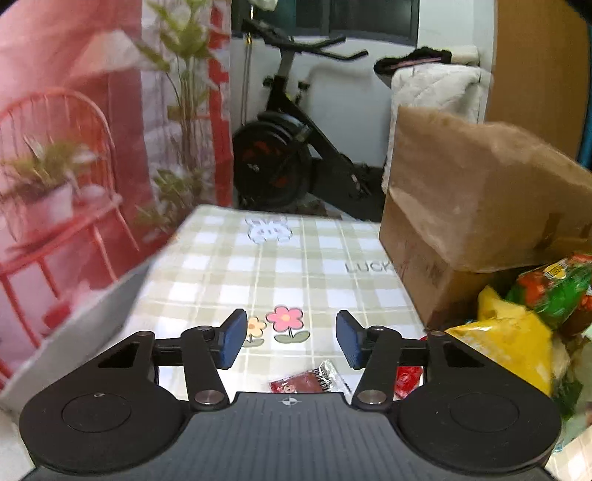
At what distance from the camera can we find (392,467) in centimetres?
3.7

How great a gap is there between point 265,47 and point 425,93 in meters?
1.07

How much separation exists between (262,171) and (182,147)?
52.1 centimetres

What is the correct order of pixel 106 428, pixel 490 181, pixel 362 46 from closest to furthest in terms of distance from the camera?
pixel 106 428 → pixel 490 181 → pixel 362 46

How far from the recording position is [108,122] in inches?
21.46

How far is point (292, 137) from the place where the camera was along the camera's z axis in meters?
1.14

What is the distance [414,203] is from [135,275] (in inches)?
34.42

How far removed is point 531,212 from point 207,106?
994mm

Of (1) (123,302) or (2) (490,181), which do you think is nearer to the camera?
(2) (490,181)

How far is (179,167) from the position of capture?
856 millimetres

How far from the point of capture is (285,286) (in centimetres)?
37.1

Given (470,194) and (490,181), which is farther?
(470,194)

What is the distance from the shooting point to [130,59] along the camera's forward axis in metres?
0.50

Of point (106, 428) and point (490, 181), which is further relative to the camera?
point (490, 181)

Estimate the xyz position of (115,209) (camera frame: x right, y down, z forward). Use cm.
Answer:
(-55.7, -12.3, 67.9)

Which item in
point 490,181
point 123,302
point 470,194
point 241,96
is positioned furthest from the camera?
point 241,96

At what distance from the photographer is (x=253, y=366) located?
27.1cm

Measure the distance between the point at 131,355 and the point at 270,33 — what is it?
49.17 inches

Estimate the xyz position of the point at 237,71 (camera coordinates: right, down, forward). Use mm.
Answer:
(-367, -1020, 1287)

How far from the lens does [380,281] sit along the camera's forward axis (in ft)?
1.27

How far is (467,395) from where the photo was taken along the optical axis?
0.175 ft

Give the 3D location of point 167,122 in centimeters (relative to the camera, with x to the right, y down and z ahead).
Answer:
(-42.9, -41.0, 72.9)
